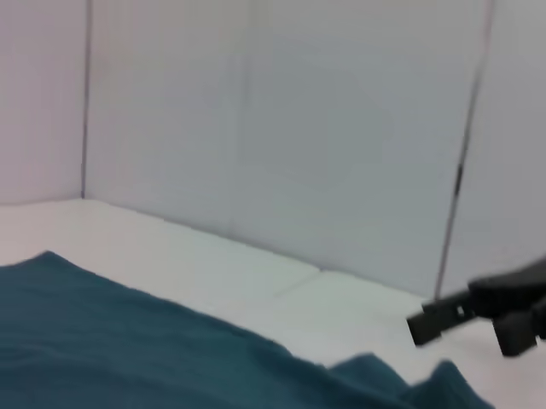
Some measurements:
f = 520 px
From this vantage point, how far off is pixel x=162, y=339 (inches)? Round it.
22 in

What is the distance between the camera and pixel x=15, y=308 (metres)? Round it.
0.57 m

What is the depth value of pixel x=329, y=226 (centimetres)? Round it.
89 cm

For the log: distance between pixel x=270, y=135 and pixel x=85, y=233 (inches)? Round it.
14 in

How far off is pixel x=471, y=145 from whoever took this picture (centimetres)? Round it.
76 cm

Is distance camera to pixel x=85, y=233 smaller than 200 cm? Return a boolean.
true

